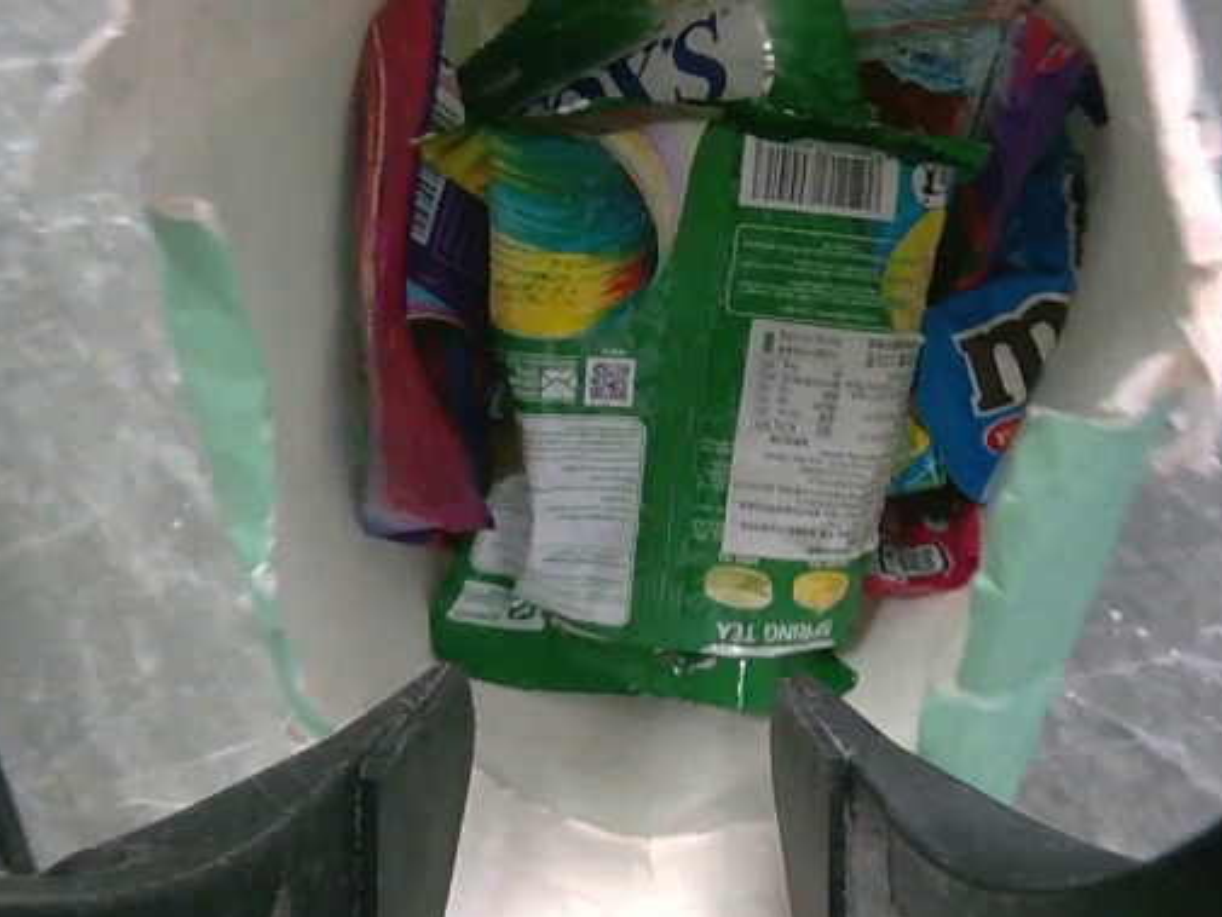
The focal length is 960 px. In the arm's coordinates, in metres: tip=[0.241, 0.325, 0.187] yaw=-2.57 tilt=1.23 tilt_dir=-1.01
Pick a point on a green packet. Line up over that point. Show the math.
Green packet: at (688, 412)
Where the gripper would land: (639, 783)
Error right in the picture ≈ 0.012 m
Error up in the picture ≈ 0.083 m
Picture right, in the arm's axes = (cos(yaw), sin(yaw)) = (cos(-2.57), sin(-2.57)) = (-0.841, -0.541)
Picture up, in the arm's axes = (-sin(yaw), cos(yaw)) = (0.541, -0.841)
Move = error right · picture right + error up · picture up = 0.012 · (-0.841, -0.541) + 0.083 · (0.541, -0.841) = (0.035, -0.076) m
Target = tip + move = (0.241, 0.325) + (0.035, -0.076) = (0.276, 0.249) m
Distance to move = √(0.035² + (-0.076)²) = 0.084 m
Lined up before moving (within 0.02 m)? 0.084 ≥ 0.02, so no
